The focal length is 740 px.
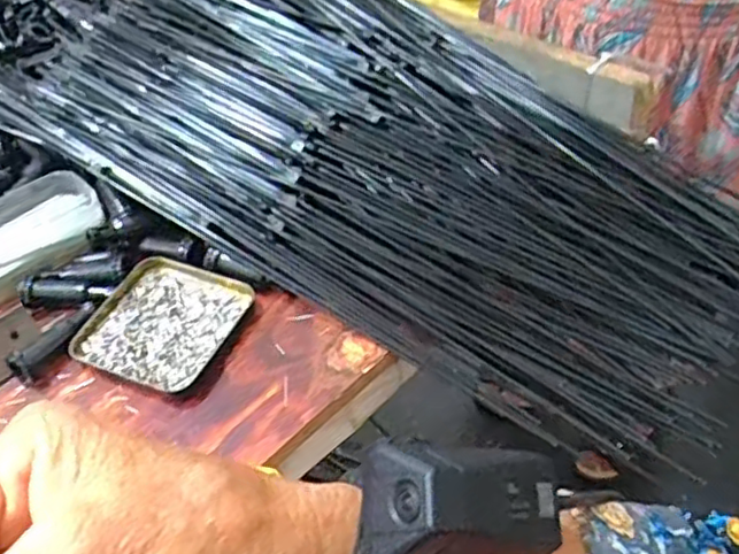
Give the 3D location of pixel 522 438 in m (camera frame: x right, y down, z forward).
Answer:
(0.094, 0.099, 0.455)

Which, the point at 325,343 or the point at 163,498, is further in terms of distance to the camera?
the point at 325,343

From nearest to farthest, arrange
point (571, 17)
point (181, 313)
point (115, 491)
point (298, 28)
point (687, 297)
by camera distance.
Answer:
1. point (115, 491)
2. point (687, 297)
3. point (181, 313)
4. point (298, 28)
5. point (571, 17)

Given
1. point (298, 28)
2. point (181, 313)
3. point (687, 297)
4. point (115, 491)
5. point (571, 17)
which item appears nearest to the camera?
point (115, 491)

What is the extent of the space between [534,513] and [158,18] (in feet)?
1.658

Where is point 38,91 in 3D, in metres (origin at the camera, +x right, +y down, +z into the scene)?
(-0.262, -0.147, 0.582)

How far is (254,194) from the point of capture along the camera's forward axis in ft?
1.705

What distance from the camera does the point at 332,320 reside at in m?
0.496

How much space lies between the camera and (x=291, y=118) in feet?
1.767

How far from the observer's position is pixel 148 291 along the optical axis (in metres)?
0.522

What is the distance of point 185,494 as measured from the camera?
0.675ft

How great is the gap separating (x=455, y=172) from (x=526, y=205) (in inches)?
2.16

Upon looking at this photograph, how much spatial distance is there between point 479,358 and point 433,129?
0.552ft

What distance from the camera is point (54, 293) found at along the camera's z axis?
51.1 centimetres

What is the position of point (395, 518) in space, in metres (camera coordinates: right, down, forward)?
(0.007, 0.065, 0.199)

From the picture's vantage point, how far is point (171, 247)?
0.536 meters

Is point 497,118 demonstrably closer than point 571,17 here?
Yes

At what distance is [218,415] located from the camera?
0.457 meters

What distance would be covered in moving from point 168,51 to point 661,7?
1.291 ft

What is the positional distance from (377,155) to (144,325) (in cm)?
20.1

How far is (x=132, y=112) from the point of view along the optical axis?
0.555 metres

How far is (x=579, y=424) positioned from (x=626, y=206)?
143 mm

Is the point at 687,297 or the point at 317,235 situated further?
the point at 317,235
